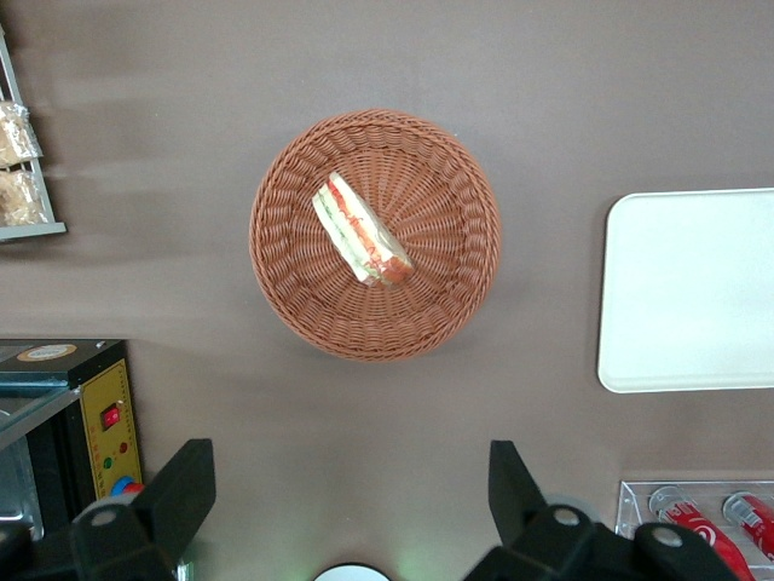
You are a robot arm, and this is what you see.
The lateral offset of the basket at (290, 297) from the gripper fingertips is 10.9 centimeters left.
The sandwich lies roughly 35.4 centimeters from the fingertips.
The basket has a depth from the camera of 58.3 centimeters.
